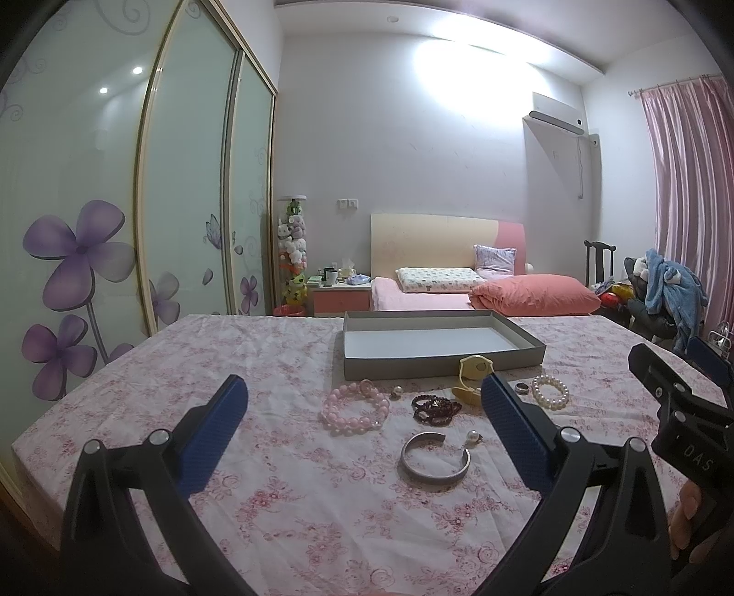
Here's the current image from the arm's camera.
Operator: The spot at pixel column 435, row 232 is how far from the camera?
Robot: That's 234.3 centimetres.
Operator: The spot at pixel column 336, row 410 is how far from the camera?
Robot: That's 30.7 centimetres.
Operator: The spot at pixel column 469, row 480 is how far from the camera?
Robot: That's 20.1 centimetres.
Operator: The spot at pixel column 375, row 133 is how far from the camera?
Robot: That's 218.8 centimetres.
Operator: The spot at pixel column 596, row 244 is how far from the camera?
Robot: That's 200.8 centimetres.
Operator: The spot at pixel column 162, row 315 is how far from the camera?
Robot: That's 94.1 centimetres.
